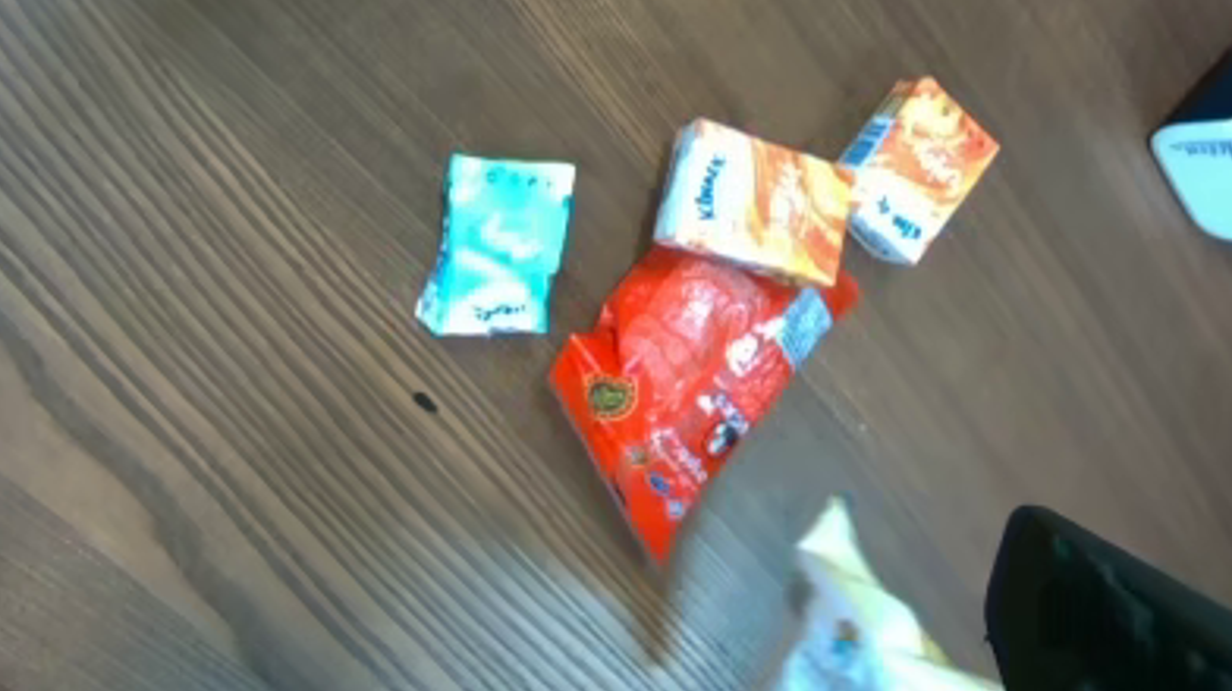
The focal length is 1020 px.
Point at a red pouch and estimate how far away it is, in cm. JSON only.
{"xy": [708, 331], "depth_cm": 42.9}
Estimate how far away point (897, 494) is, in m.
0.525
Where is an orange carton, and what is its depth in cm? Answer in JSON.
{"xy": [925, 152], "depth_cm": 46.7}
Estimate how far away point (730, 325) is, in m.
0.433
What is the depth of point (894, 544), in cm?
52.8
